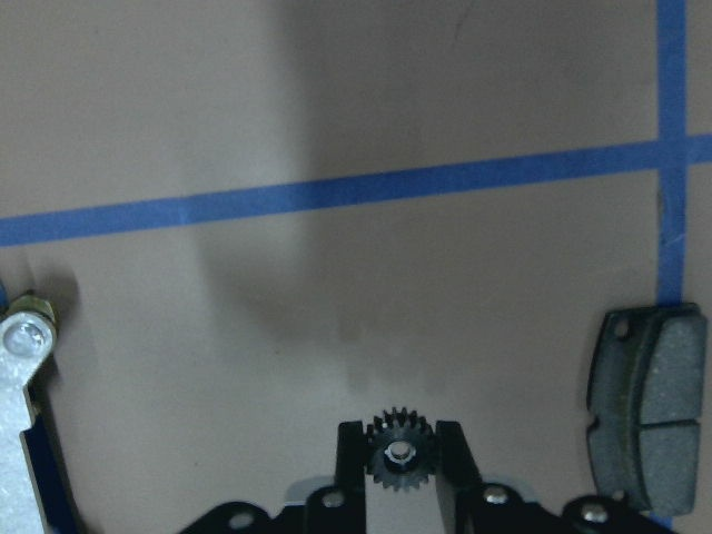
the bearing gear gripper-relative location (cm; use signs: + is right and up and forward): +0.0, +0.8, -0.7
